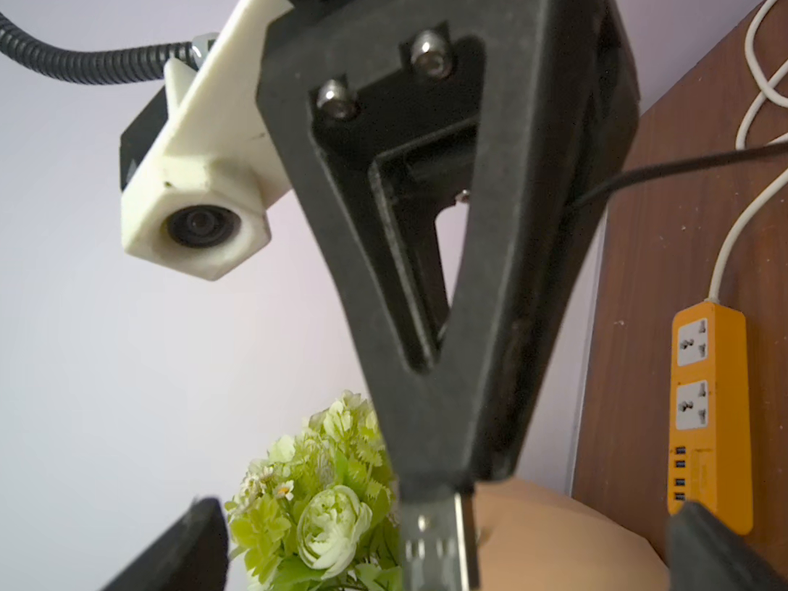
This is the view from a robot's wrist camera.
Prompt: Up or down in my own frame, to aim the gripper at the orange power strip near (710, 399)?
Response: Shift down.

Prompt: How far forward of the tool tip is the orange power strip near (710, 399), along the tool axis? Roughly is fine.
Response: 0.21 meters forward.

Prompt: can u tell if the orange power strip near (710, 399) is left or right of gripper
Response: Confirmed: right.

